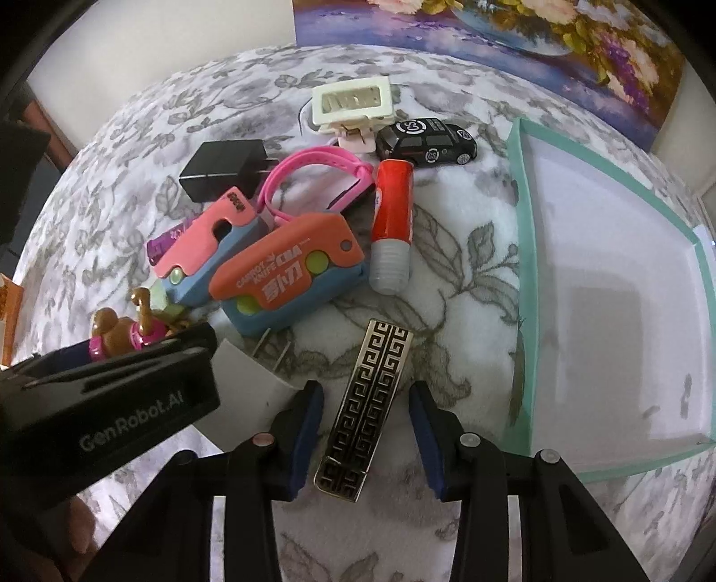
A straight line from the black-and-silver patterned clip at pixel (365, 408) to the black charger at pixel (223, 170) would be 0.159 m long.
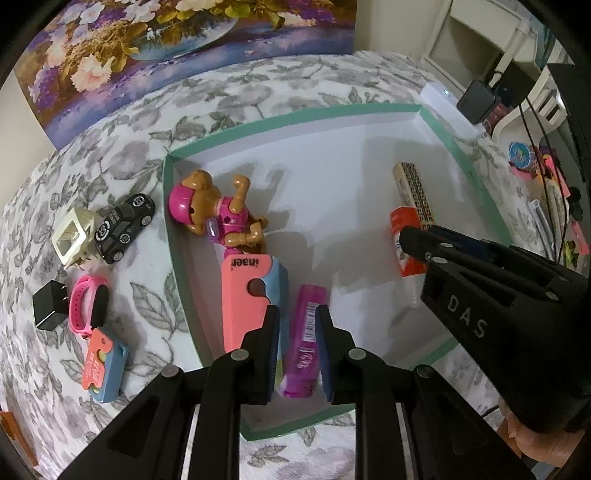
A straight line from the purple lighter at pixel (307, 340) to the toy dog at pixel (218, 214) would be 0.104 m long.
